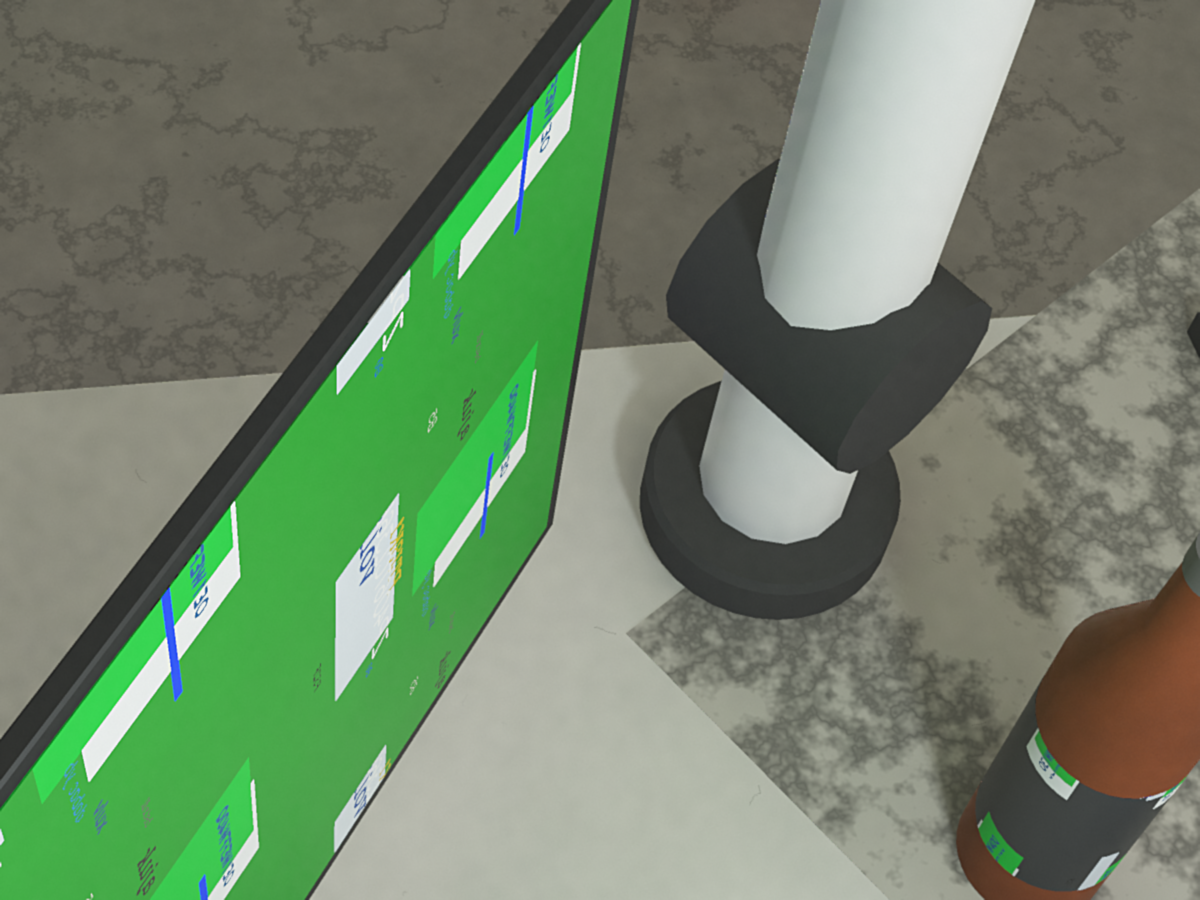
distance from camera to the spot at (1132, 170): 2.533 metres
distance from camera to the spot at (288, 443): 0.615 metres
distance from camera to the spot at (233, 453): 0.593 metres
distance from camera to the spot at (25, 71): 2.444 metres
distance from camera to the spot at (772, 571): 1.150 metres
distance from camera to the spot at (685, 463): 1.181 metres
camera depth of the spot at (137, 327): 2.275 metres
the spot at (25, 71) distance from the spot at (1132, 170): 1.252 metres
